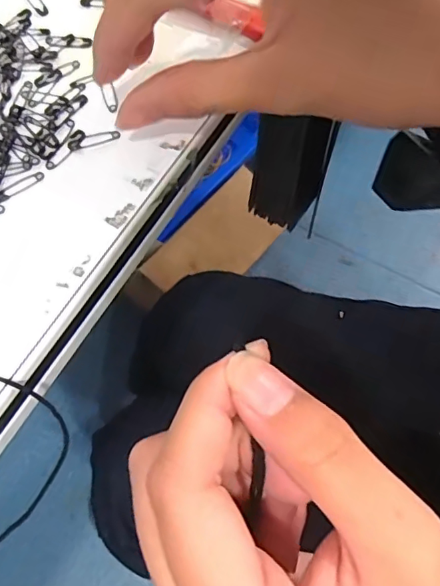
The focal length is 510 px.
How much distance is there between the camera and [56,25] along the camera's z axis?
0.666 feet

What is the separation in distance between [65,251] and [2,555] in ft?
2.67

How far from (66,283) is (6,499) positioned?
2.588 feet

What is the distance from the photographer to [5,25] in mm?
202

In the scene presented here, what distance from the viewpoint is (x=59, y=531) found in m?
0.84

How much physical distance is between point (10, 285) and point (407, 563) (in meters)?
0.13

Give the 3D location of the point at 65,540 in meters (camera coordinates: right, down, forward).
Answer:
(-0.254, 0.406, 0.841)

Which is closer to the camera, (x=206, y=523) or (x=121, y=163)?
(x=206, y=523)

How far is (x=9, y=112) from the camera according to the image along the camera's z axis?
0.19 m

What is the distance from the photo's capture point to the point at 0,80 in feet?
0.63

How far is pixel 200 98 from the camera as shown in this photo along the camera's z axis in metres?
0.15

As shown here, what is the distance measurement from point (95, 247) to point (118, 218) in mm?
13

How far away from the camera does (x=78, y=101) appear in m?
0.19

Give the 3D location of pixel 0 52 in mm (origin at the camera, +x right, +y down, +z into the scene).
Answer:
(-86, -95, 197)

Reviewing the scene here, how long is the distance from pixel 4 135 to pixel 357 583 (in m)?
0.18

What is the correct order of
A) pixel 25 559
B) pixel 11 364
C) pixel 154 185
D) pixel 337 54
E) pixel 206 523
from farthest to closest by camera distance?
pixel 25 559 → pixel 154 185 → pixel 11 364 → pixel 337 54 → pixel 206 523

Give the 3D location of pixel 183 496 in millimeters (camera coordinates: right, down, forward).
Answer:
(-8, 44, 110)

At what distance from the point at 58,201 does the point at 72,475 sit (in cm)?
79.6

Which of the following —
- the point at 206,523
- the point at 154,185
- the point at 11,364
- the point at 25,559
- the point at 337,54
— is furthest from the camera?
the point at 25,559

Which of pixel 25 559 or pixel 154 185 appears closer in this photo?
pixel 154 185

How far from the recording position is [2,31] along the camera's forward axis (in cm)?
20.2

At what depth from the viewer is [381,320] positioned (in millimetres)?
470

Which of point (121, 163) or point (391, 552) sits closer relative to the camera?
point (391, 552)
